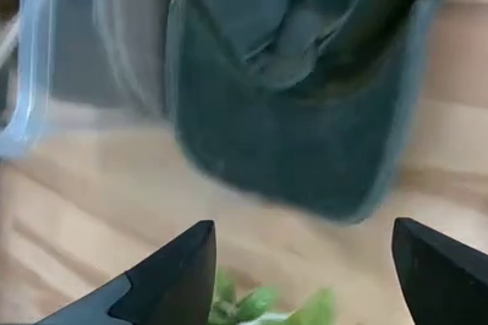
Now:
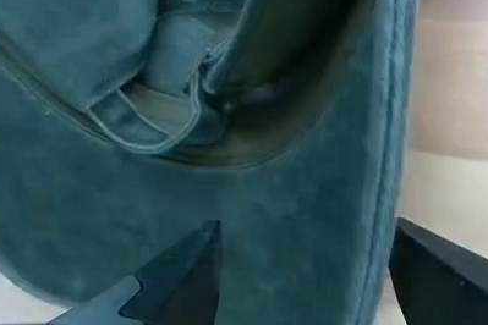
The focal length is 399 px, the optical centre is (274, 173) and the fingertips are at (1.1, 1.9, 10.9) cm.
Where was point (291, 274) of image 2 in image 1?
[352, 161]
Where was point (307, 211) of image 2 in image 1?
[365, 126]
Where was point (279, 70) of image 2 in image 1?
[361, 47]
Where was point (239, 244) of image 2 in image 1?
[324, 144]
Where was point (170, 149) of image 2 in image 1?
[288, 88]
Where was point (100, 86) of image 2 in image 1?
[251, 48]
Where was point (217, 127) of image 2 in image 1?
[319, 76]
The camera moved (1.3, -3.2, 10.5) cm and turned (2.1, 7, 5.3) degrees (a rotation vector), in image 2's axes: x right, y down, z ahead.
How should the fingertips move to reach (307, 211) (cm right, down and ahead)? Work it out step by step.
In image 1: (365, 126)
Lens distortion: small
With the camera's turn undone = (365, 126) rotated by (-2.1, -7, -5.3) degrees = (311, 136)
Disparity in y = 136 - 211 = -75 px
Pixels from centre = 136 - 173 = -37 px
Depth = (focal length * move down - pixels from centre * move ahead) / disparity = (399 * (-3.2) - (-37) * 10.5) / (-75) = (-1276.8 - (-388.5)) / (-75) = -888.3 / (-75) = 11.8 cm
Right of the camera = (x - centre x) * depth / focal length = (307 - 274) * 11.8 / 399 = 1.0 cm
Down from the camera = (y - centre y) * depth / focal length = (211 - 173) * 11.8 / 399 = 1.1 cm
From the fingertips = (right, down, depth) - fingertips = (1.0, 1.1, 11.8) - (1.1, 1.9, 10.9) = (-0.1, -0.8, 0.9) cm
If I closed now, would that point be between the fingertips? maybe
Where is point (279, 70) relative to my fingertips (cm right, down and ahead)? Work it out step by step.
In image 1: (361, 47)
Lens distortion: small
With the camera's turn undone = (361, 47) rotated by (-2.1, -7, -5.3) degrees = (299, 60)
Disparity in x = 299 - 279 = 20 px
Pixels from centre = 299 - 274 = 25 px
Depth = (focal length * move right - pixels from centre * move ahead) / disparity = (399 * 1.3 - 25 * 10.5) / 20 = (518.7 - 262.5) / 20 = 256.2 / 20 = 12.8 cm
Right of the camera = (x - centre x) * depth / focal length = (279 - 274) * 12.8 / 399 = 0.2 cm
Down from the camera = (y - centre y) * depth / focal length = (70 - 173) * 12.8 / 399 = -3.3 cm
From the fingertips = (right, down, depth) - fingertips = (0.2, -3.3, 12.8) - (1.1, 1.9, 10.9) = (-0.9, -5.2, 1.9) cm
If I closed now, would that point be between the fingertips? no
